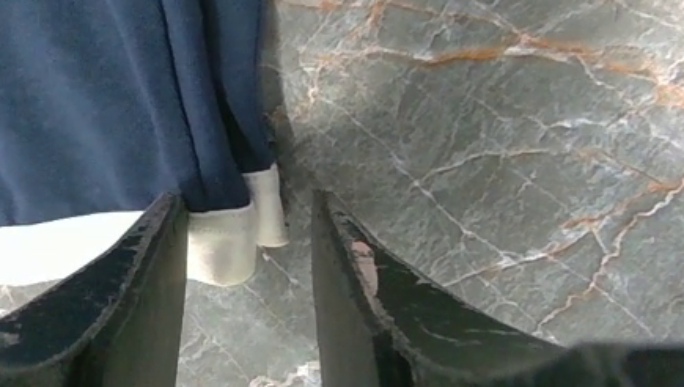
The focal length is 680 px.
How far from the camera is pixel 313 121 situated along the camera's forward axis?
0.149 m

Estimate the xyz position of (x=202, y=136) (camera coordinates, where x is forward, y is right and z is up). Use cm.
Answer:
(13.9, -2.9, 1.2)

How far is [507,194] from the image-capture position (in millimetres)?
142

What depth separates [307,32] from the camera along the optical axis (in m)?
0.144

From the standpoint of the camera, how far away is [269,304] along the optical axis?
165 millimetres

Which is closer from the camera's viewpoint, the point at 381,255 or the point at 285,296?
the point at 381,255

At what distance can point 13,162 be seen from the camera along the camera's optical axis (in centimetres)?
15.8

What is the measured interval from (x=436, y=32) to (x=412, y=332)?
74 mm

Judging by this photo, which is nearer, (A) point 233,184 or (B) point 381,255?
(B) point 381,255

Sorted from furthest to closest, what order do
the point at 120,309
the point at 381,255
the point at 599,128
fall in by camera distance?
1. the point at 599,128
2. the point at 381,255
3. the point at 120,309

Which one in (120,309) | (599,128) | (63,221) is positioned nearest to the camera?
(120,309)

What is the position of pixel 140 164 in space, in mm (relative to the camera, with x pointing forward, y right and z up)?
(151, -46, 7)

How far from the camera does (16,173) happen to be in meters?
0.159

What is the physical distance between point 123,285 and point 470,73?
8.0 cm

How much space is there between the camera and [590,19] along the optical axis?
0.423 ft

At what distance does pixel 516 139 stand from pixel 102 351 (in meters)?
0.095

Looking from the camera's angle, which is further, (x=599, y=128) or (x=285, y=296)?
(x=285, y=296)

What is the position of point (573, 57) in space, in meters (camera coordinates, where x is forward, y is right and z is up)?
(0.132, 0.043, 0.026)

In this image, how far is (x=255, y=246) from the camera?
153 millimetres

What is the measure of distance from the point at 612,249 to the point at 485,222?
0.078ft

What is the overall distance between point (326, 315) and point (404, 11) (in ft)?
0.205

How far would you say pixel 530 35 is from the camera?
0.435 feet

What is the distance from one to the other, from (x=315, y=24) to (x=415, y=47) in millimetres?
22
